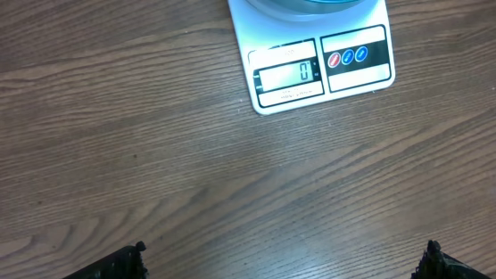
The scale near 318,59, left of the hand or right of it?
Right
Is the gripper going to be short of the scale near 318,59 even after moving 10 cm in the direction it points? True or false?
True
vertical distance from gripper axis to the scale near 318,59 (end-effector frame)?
Up 3.6 cm
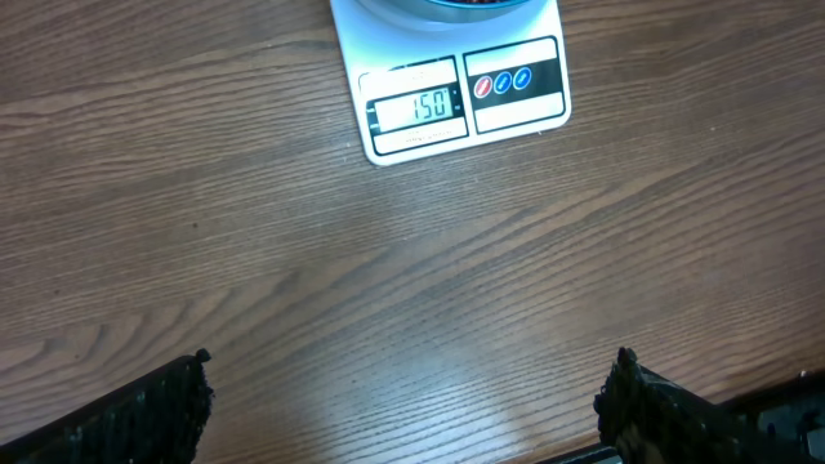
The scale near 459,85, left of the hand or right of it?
Right
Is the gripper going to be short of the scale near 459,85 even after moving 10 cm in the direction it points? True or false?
True
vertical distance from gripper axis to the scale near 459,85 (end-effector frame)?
Up 3.6 cm
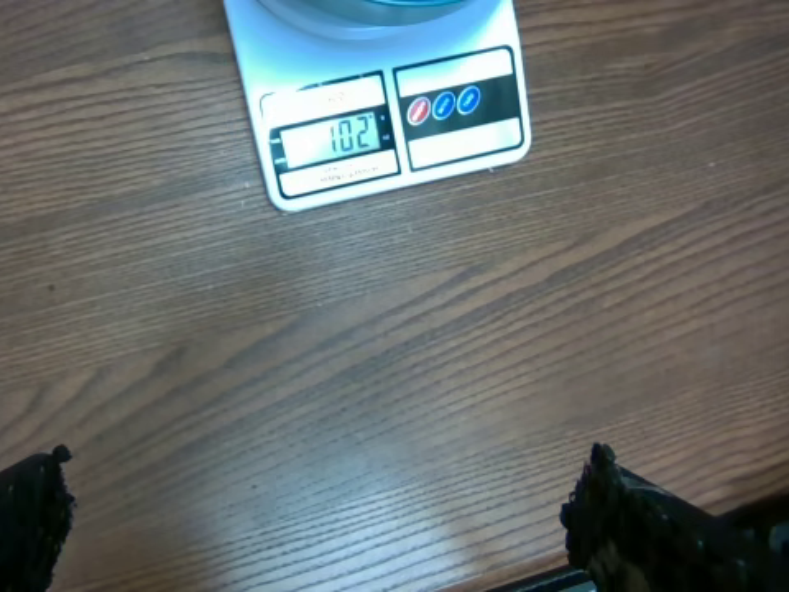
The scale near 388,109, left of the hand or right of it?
Right
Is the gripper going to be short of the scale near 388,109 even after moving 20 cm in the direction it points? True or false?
True
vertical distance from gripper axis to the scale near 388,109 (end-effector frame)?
Up 3.6 cm
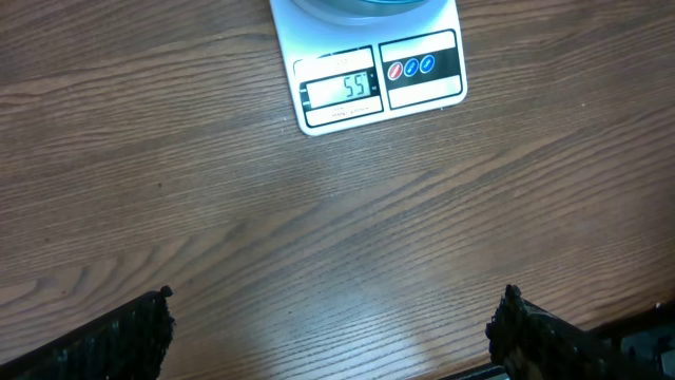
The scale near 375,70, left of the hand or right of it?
Right
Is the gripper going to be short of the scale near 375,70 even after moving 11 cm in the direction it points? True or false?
True
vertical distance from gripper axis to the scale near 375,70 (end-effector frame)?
Up 3.6 cm
